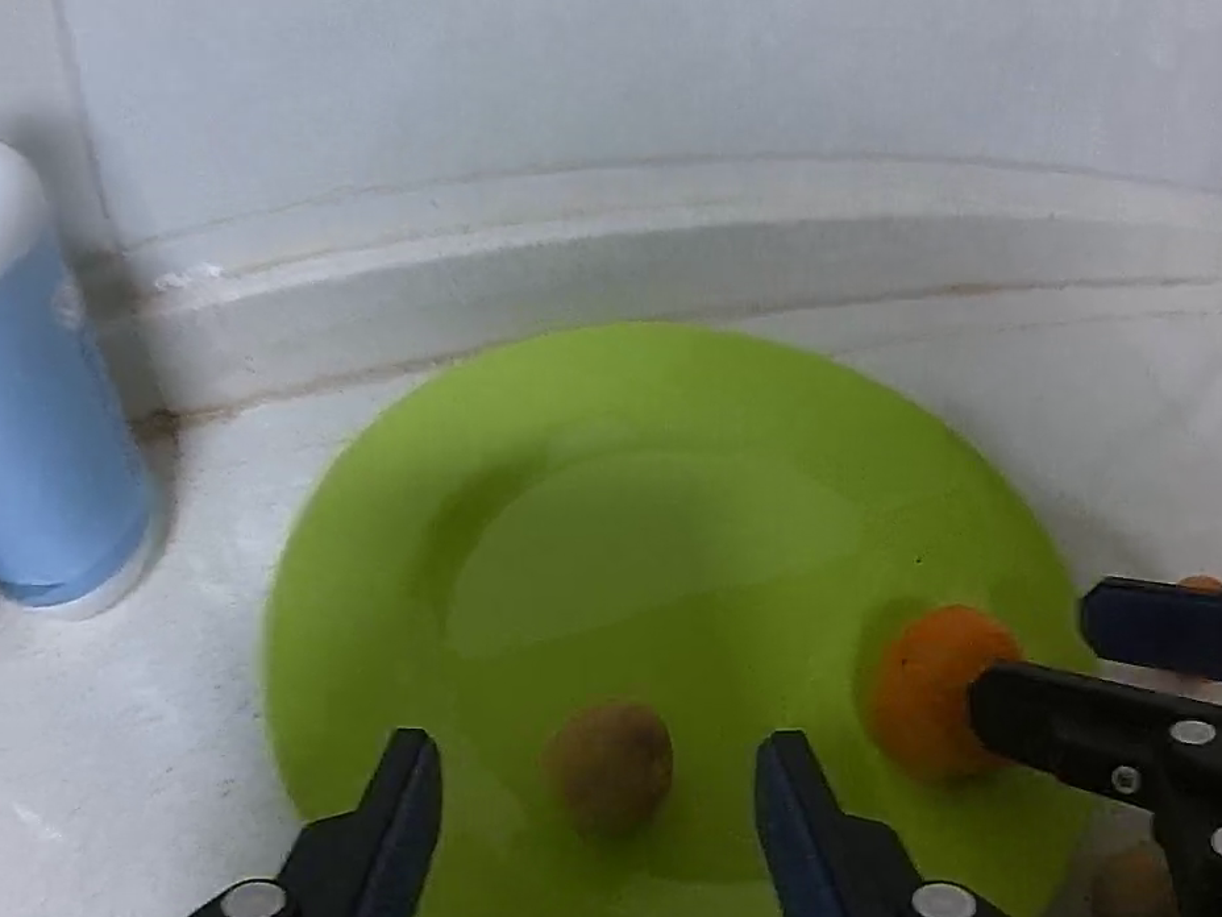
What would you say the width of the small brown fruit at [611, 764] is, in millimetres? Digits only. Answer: 28
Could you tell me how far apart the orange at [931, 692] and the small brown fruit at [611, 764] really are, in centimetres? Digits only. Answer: 7.2
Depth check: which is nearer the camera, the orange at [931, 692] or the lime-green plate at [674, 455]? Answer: orange
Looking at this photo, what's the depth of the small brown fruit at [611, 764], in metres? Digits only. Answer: 0.160
